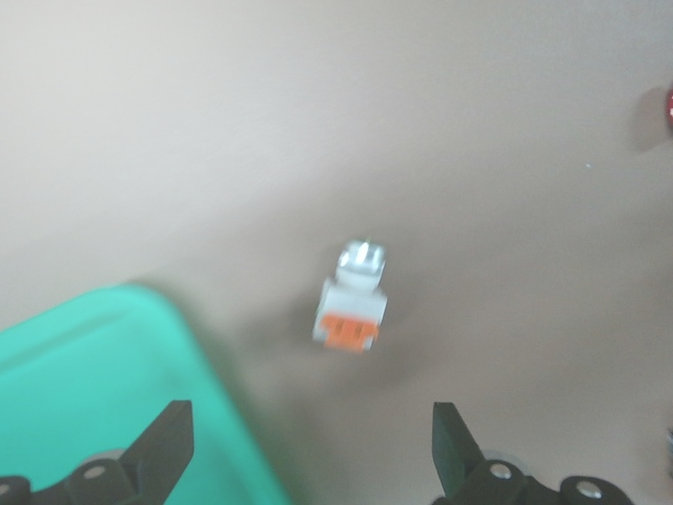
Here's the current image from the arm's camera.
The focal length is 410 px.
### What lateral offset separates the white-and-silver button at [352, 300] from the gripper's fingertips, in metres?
0.018 m to the right.

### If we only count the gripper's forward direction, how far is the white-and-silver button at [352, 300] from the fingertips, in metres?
Roughly 0.088 m.

